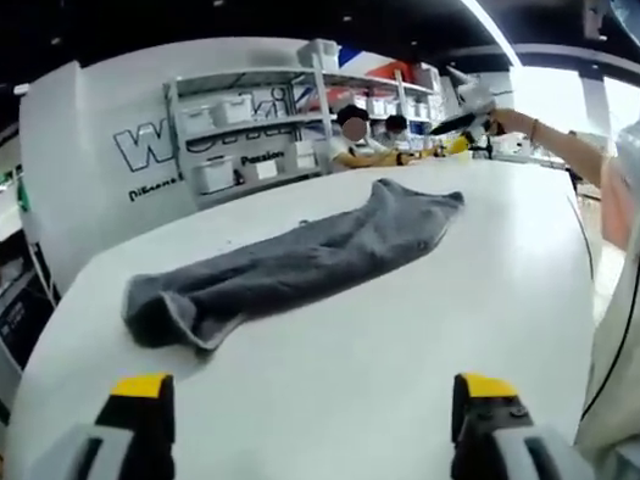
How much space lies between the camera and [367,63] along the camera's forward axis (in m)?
3.730

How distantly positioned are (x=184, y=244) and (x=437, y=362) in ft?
2.016

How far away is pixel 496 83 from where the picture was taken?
12.363ft

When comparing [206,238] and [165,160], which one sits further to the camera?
[165,160]

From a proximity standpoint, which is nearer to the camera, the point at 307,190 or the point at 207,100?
the point at 307,190

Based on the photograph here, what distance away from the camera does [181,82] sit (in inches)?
68.36

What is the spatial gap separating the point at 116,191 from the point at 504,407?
2898 millimetres

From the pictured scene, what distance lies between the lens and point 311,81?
2.978 meters

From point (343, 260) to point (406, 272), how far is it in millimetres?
80

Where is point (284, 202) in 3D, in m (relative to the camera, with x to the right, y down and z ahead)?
(-0.113, -0.120, 0.814)

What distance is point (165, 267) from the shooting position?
18.05 inches

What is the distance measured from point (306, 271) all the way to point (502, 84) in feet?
20.370

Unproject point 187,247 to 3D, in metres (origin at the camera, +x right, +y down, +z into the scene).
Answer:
(-0.316, 0.014, 0.553)

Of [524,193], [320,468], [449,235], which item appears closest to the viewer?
[320,468]

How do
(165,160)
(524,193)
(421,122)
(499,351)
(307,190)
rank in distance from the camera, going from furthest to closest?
(421,122), (165,160), (307,190), (524,193), (499,351)

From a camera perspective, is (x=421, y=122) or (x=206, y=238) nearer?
(x=206, y=238)

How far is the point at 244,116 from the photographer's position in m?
2.038

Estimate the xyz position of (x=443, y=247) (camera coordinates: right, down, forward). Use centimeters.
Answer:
(18.1, 0.9, 34.7)

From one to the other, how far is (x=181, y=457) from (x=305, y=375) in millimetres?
120

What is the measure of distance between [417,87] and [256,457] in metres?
4.761

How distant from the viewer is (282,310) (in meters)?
0.271

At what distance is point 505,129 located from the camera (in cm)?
42.6

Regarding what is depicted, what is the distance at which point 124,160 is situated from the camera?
1968 mm
